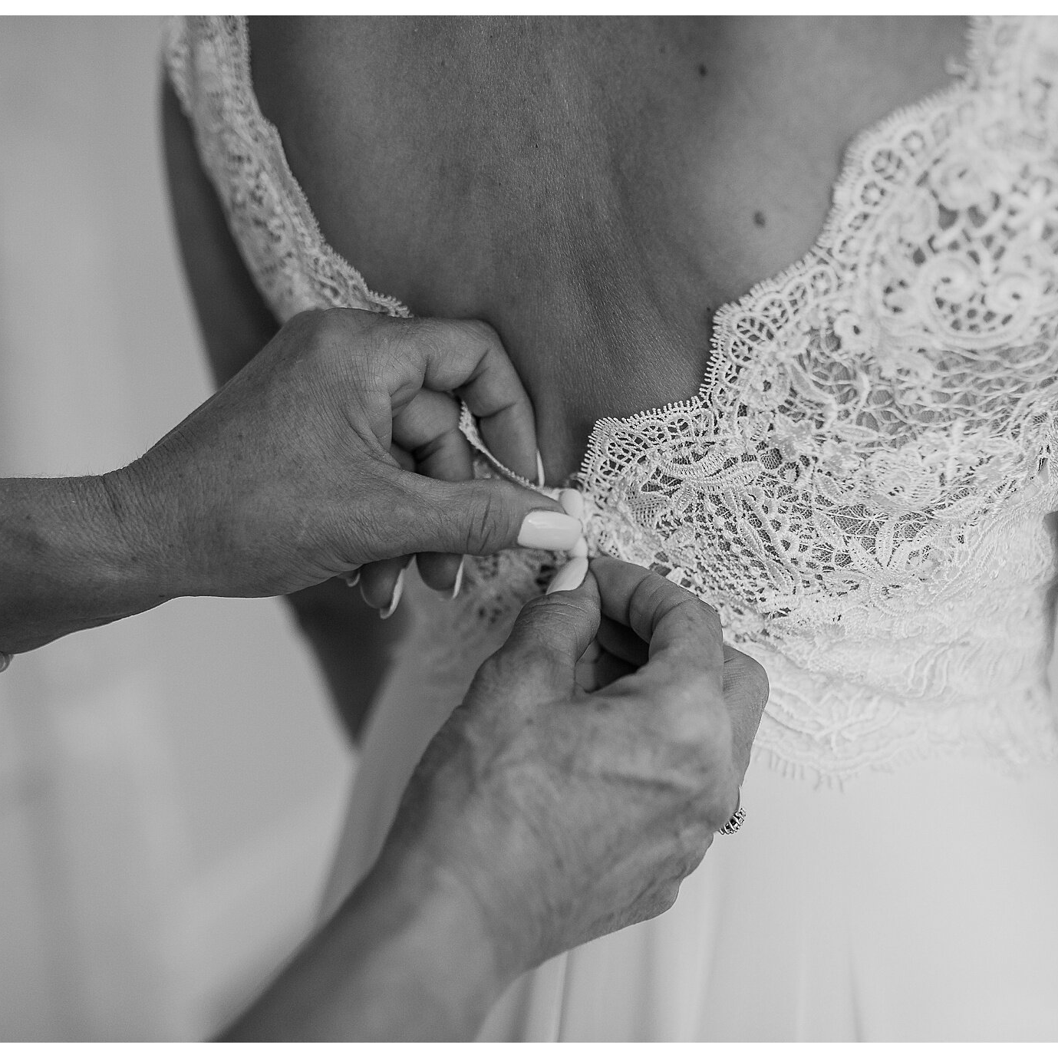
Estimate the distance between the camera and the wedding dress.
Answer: 17 in.
